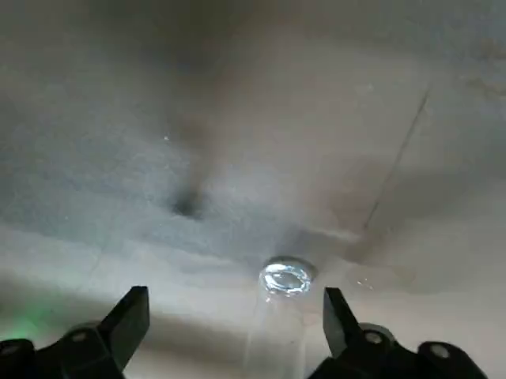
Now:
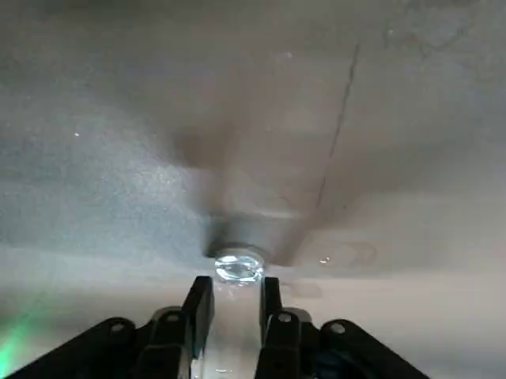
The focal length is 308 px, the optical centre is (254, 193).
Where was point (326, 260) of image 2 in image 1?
[363, 282]
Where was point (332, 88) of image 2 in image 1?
[401, 120]
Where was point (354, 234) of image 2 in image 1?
[396, 257]
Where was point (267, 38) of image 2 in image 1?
[353, 73]
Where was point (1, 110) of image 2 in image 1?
[108, 114]
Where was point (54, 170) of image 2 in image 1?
[133, 170]
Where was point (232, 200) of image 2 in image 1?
[288, 213]
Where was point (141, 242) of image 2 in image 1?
[190, 245]
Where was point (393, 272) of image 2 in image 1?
[428, 302]
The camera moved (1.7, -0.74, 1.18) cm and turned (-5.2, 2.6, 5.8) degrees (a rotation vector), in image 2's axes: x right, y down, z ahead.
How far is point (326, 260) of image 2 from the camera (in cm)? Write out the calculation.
Match in image 1: (363, 282)
Lens distortion: small
With the camera's turn undone = (363, 282) rotated by (5.2, -2.6, -5.8) degrees = (352, 241)
Disparity in x = 352 - 326 = 26 px
Pixels from centre = 352 - 254 = 98 px
Depth = (focal length * move right - pixels from centre * move ahead) / disparity = (308 * 1.7 - 98 * 1.18) / 26 = (523.6 - 115.64) / 26 = 407.96 / 26 = 15.7 cm
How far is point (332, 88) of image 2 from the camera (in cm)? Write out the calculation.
Match in image 1: (401, 120)
Lens distortion: small
With the camera's turn undone = (401, 120) rotated by (5.2, -2.6, -5.8) degrees = (379, 77)
Disparity in x = 379 - 332 = 47 px
Pixels from centre = 379 - 254 = 125 px
Depth = (focal length * move right - pixels from centre * move ahead) / disparity = (308 * 1.7 - 125 * 1.18) / 47 = (523.6 - 147.5) / 47 = 376.1 / 47 = 8.0 cm
